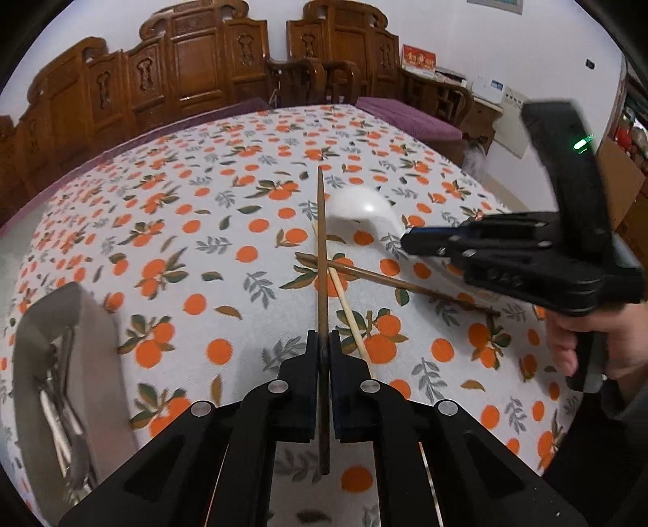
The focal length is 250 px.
line length the surface at <398, 351> to the surface at <133, 200> (centimeters) = 38.9
estimated depth of the surface at <486, 229> (centimeters) = 16.0
further back: the surface at <401, 365> or the surface at <210, 415> = surface at <401, 365>
the surface at <398, 351> observed depth (centimeters) = 17.9
the surface at <298, 371> vs the surface at <133, 200> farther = surface at <133, 200>
range the surface at <193, 289> to the surface at <298, 371> (centimeters) = 15.1
the surface at <210, 415> / the surface at <486, 229> distance (centimeters) = 20.4
